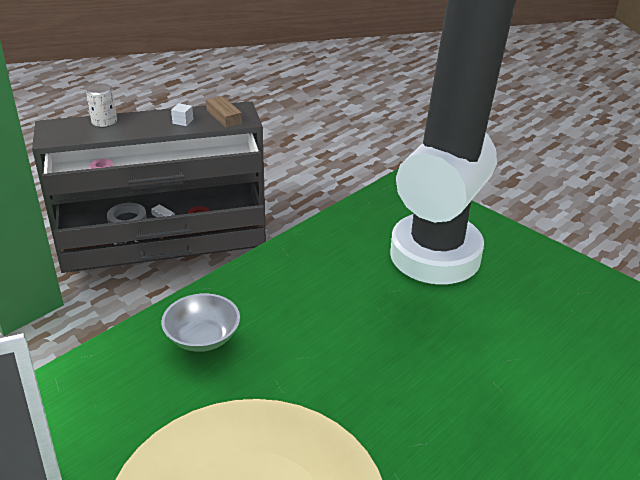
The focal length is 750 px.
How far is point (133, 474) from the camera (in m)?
0.659
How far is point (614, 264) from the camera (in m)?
2.463
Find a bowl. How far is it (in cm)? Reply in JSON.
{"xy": [200, 321], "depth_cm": 83.5}
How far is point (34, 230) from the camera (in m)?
2.053
